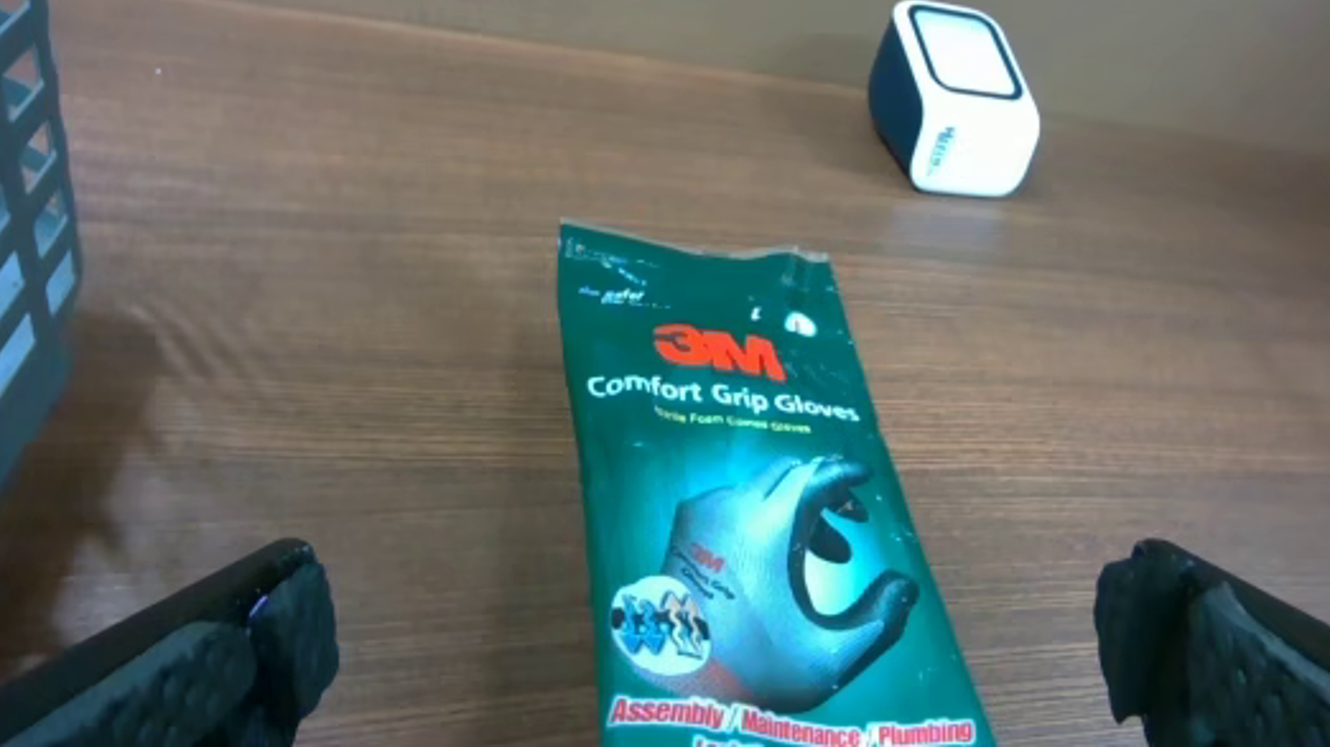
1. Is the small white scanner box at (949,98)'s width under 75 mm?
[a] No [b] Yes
[a]
